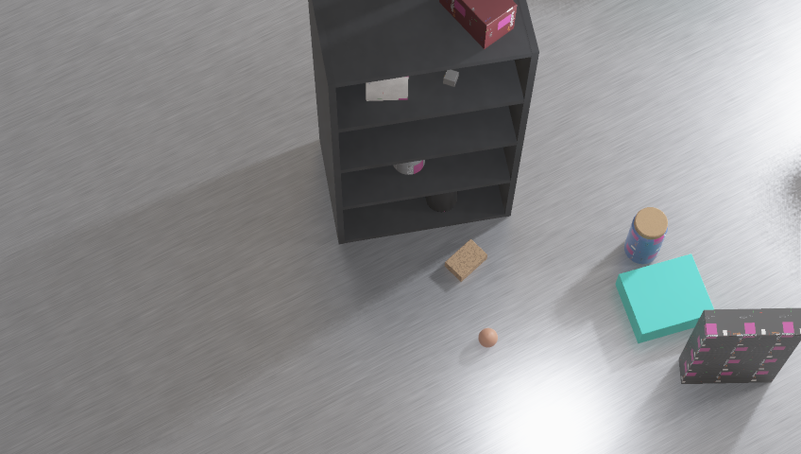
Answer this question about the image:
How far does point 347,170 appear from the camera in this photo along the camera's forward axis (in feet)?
9.811

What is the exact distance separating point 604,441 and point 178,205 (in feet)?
3.324

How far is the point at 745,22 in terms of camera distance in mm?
3529

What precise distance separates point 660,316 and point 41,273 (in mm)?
1277

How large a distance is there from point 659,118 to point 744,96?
0.650 feet

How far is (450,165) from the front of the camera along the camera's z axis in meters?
3.176

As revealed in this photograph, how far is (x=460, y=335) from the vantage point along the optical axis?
3219mm

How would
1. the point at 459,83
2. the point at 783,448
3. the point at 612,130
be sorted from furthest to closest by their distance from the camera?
the point at 612,130 → the point at 783,448 → the point at 459,83

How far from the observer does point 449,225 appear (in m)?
3.317

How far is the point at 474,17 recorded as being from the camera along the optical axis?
104.70 inches

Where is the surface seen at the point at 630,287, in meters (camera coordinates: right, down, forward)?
(0.468, 0.122, 3.205)

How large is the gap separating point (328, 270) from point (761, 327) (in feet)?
2.944

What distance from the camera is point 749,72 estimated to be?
3.477 m

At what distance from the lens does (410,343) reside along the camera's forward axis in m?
3.211

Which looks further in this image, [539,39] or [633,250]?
[539,39]

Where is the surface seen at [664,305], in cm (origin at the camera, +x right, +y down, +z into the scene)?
(53.5, 16.0, 318.9)

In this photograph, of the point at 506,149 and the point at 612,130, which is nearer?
the point at 506,149

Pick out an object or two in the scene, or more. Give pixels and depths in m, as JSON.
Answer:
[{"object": "ball", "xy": [487, 338], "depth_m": 3.176}, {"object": "box", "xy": [740, 345], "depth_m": 2.976}]
